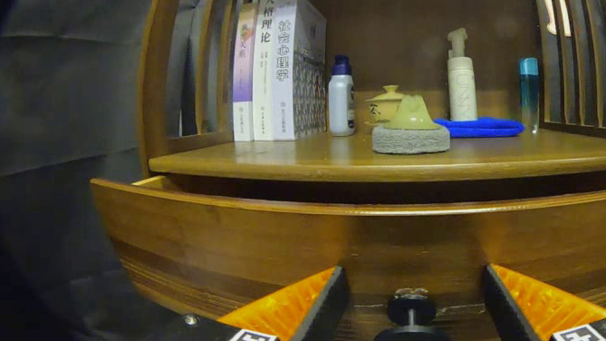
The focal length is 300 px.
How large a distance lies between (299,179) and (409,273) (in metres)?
0.115

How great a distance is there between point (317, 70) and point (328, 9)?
16.7 cm

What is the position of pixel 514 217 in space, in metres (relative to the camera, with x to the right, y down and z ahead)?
(0.103, 0.030, 0.120)

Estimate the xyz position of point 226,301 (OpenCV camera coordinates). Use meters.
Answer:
(-0.065, 0.107, 0.194)

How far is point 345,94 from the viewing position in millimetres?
424

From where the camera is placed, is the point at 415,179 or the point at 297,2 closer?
the point at 415,179

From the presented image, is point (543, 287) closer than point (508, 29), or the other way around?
point (543, 287)

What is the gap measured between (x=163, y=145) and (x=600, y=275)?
1.354ft

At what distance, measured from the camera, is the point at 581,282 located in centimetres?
11.3

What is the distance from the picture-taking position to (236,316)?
104mm

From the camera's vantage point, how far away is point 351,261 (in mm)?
153

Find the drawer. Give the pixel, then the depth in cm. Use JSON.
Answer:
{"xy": [410, 241], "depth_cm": 14.1}

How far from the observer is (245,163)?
25.4cm

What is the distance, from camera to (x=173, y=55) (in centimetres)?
31.4

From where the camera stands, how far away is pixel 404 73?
19.63 inches

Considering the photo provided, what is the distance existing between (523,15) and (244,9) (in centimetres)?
52.7

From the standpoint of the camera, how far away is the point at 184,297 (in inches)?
8.40

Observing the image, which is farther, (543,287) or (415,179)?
(415,179)
